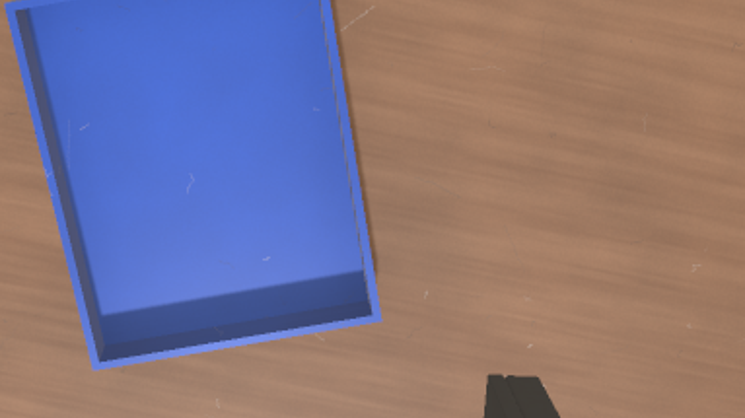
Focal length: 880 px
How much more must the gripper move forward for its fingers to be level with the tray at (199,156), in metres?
0.122
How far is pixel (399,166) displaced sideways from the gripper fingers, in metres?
right by 0.048
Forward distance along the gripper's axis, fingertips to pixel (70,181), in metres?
0.121
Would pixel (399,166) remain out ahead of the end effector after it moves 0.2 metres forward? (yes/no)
No
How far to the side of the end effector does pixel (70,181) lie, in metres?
left by 0.048
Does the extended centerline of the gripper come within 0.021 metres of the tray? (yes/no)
Yes
